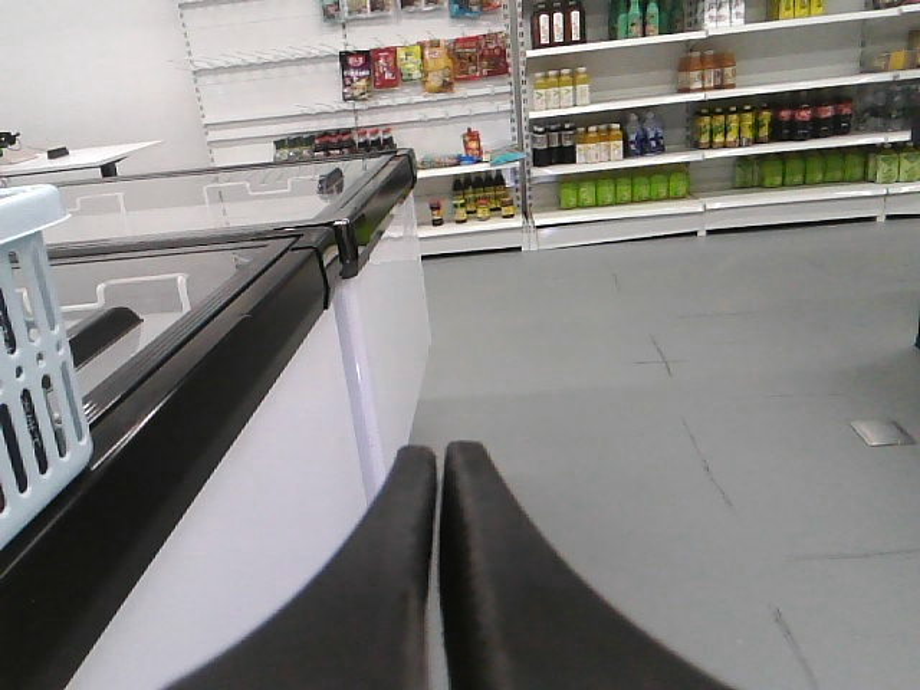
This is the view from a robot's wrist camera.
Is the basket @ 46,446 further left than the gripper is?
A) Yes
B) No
A)

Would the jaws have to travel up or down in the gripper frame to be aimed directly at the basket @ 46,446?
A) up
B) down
B)

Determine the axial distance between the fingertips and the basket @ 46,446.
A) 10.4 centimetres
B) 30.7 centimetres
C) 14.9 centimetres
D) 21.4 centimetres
D)

